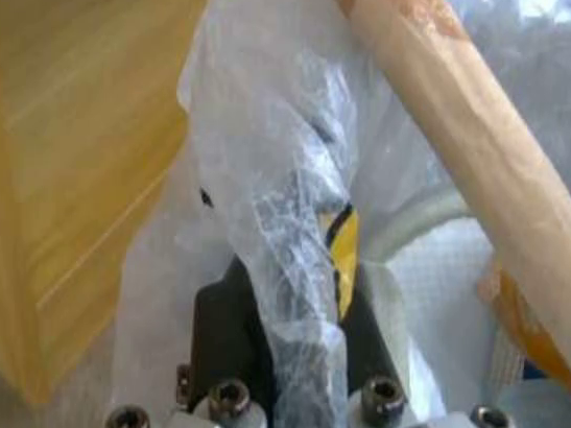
What's the distance to the spot at (27,303) from the camera position in inches?
12 inches.
What's the distance to the spot at (514,387) from the camera position in inches?
8 inches.
What's the distance to the spot at (376,198) from the camera position in inches?
8 inches.
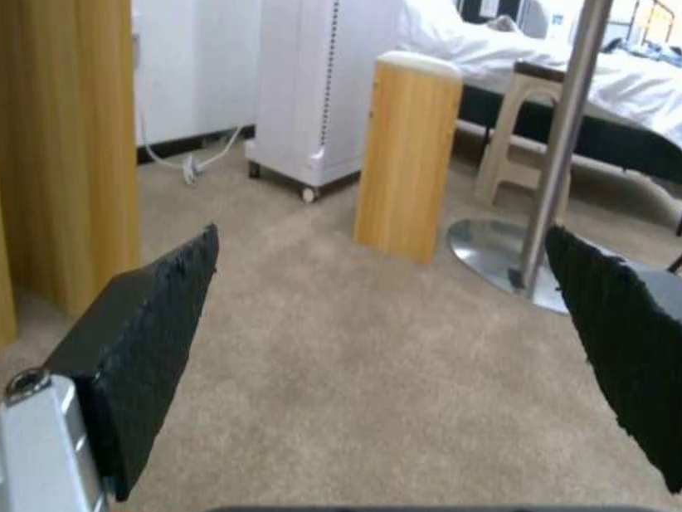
What's the distance to the spot at (303,146) from the camera position in inches?
54 inches.
What's the distance to the spot at (652,160) from the camera position in inches?
73 inches.
What's the distance to the spot at (202,116) from the camera position in inches?
63 inches.
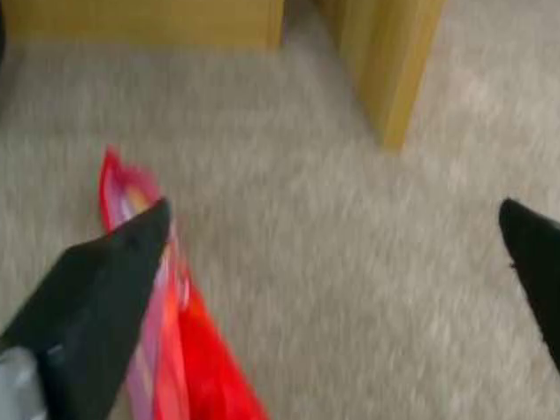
What's the distance to the spot at (441,379) from the camera position in inches?
12 inches.
What's the distance to the spot at (149,58) from the camera position in inches?
20 inches.
What's the distance to the spot at (382,74) from the camera position in inches?
18 inches.
